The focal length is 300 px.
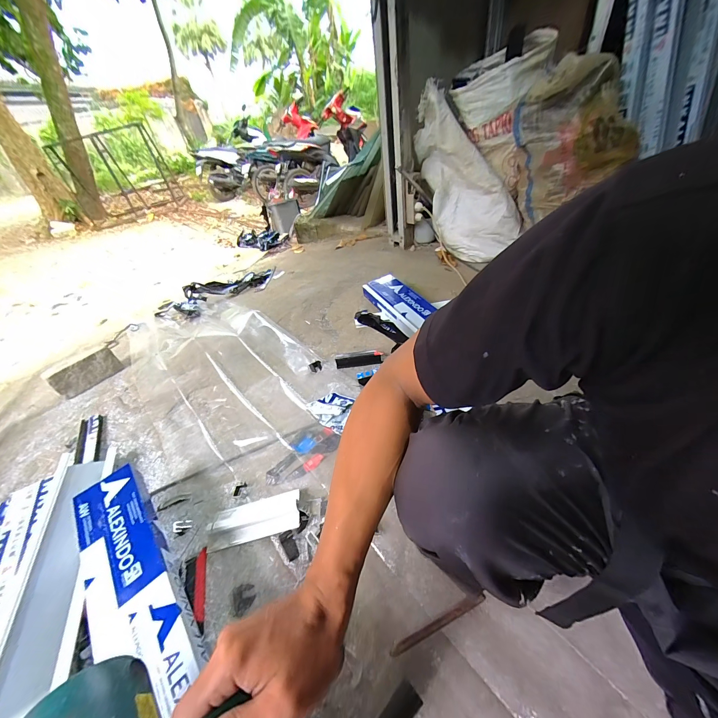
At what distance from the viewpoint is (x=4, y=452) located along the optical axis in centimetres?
85.5

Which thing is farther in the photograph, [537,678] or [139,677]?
[537,678]

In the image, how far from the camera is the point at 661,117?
1.11 meters

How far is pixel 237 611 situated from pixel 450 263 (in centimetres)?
135.2

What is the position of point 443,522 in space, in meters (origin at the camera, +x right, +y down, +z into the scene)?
(0.063, 0.122, 0.228)

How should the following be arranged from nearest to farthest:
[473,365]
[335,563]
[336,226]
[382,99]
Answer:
[473,365] → [335,563] → [382,99] → [336,226]

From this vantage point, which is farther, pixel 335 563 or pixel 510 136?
pixel 510 136

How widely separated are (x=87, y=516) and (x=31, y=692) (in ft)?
0.75

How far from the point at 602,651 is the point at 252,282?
5.872 ft

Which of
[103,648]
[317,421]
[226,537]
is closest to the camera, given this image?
[103,648]

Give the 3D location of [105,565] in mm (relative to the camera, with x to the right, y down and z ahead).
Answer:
(-396, 323, 476)

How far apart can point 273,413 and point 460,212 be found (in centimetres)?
116.7

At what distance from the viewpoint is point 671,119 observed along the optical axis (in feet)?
3.75

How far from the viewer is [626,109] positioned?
3.737 feet

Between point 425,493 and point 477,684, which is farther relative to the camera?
point 477,684

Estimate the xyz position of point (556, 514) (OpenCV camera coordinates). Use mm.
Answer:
(159, 125, 245)

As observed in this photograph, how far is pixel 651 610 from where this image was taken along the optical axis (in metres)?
0.27

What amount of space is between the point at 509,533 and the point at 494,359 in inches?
5.08

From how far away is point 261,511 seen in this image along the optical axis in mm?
613

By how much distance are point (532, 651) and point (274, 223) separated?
2868mm

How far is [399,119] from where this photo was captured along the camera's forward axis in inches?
45.42

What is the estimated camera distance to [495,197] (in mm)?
1259

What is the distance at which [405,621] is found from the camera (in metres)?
0.47
